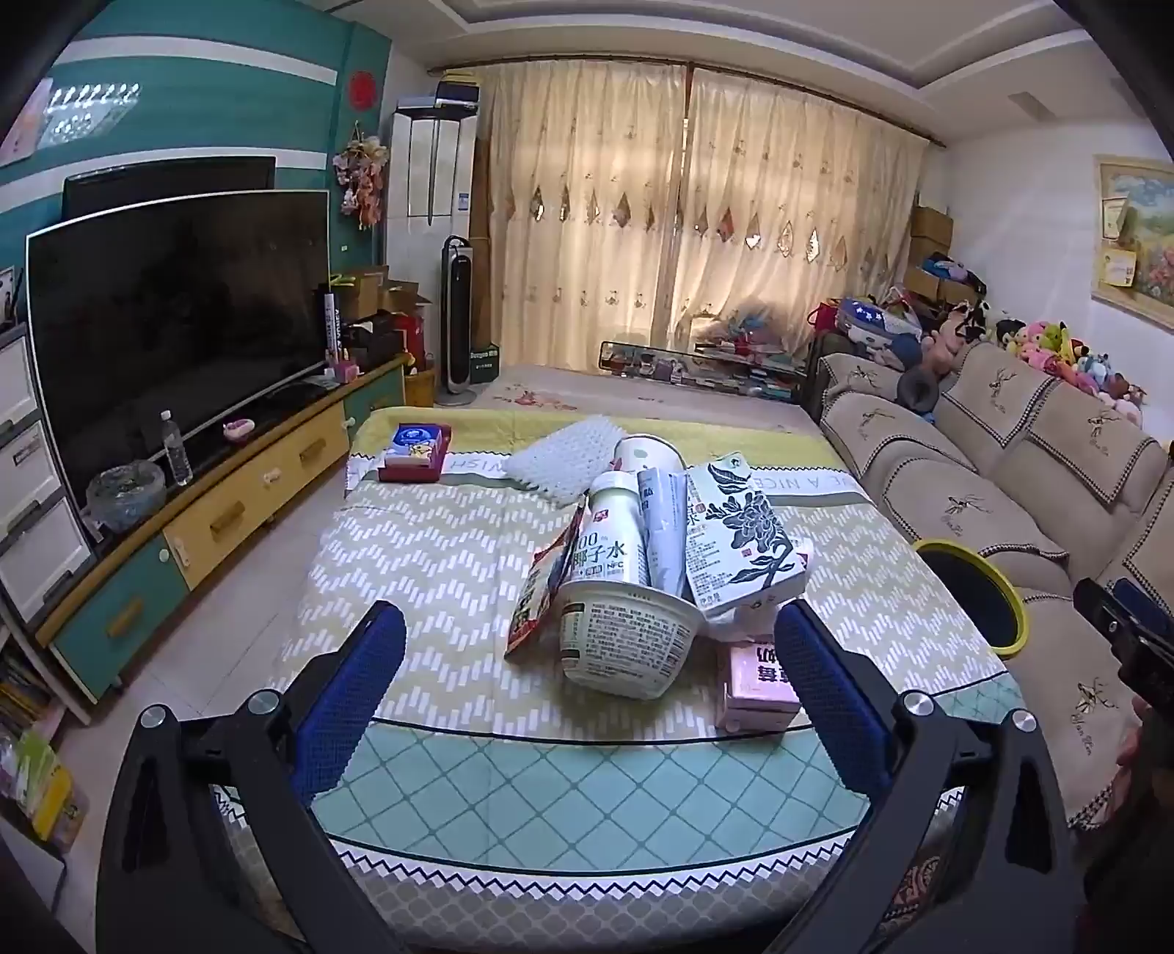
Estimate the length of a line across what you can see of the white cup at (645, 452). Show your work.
Actual span ~ 6.8 cm
Edges: (614, 454), (677, 451)
Span in the image = sqrt((677 - 614)**2 + (454 - 451)**2) = 63 px
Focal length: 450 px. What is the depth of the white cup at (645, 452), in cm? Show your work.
Depth = focal length * actual span / span in the image = 450 * 6.8 / 63 = 48.6 cm
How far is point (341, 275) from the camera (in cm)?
189.1
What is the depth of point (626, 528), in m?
0.315
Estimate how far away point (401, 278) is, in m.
2.322
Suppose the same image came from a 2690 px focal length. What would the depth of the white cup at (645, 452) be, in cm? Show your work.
Depth = focal length * actual span / span in the image = 2690 * 6.8 / 63 = 290.3 cm
